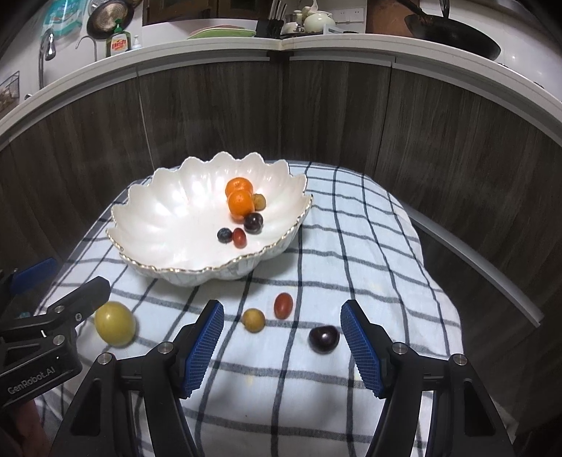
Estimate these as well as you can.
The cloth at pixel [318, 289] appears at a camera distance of 9.7 inches.
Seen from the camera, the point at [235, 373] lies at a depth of 6.6 inches.
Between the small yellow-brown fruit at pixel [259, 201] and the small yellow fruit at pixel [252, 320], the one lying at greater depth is the small yellow-brown fruit.
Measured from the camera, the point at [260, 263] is 11.0 inches away.
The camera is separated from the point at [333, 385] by 6.2 inches.
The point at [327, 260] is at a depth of 11.0 inches.
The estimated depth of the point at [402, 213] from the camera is 14.5 inches.
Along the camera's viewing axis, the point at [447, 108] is 11.9 inches out.
